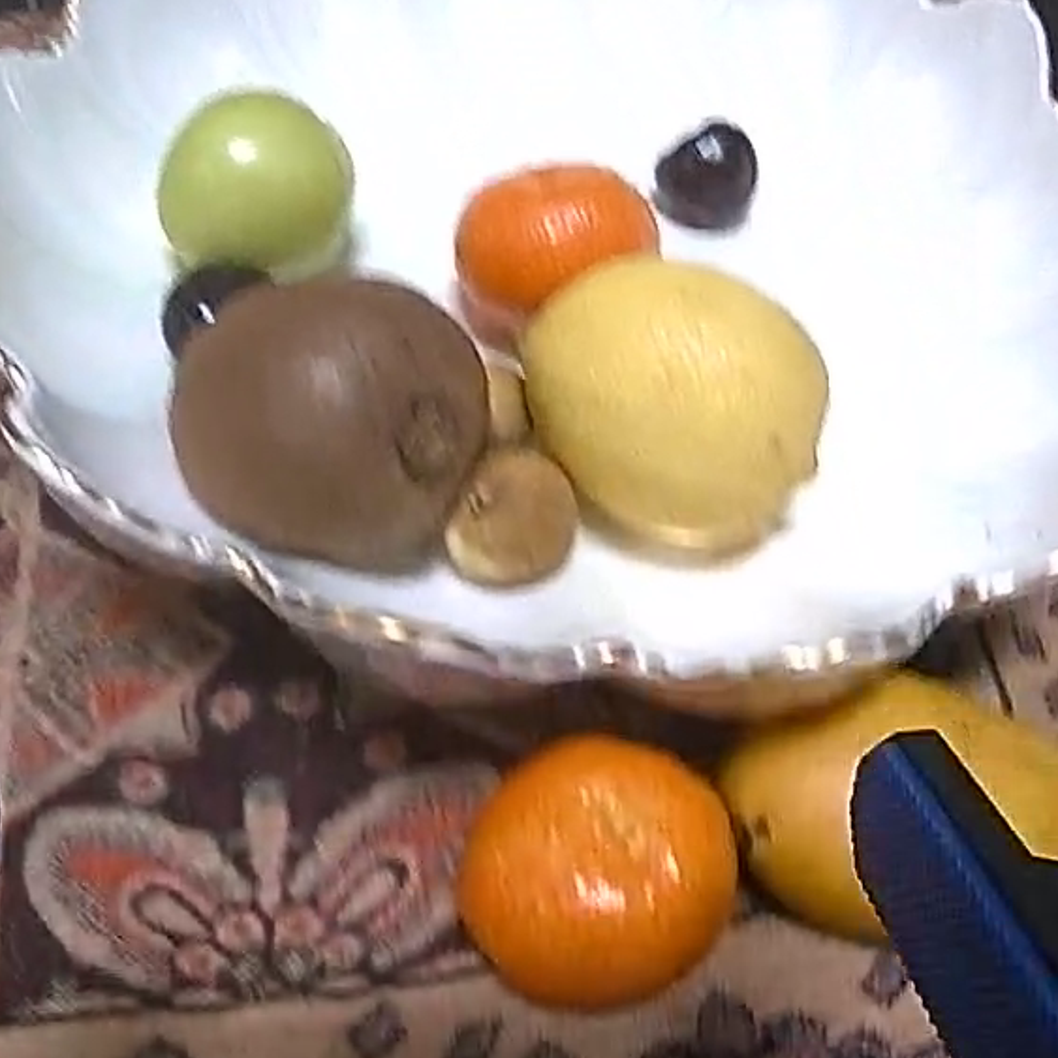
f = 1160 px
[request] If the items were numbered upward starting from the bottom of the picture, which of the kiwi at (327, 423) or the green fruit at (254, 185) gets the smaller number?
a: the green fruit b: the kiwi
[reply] b
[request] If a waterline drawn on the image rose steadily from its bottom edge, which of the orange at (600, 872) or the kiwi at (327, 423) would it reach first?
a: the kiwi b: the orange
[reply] b
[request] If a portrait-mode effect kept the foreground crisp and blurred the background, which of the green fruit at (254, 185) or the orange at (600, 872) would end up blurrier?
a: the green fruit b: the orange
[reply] a
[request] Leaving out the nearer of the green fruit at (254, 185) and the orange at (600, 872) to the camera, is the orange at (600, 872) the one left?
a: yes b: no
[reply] b
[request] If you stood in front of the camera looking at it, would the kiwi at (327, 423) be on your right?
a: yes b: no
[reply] a
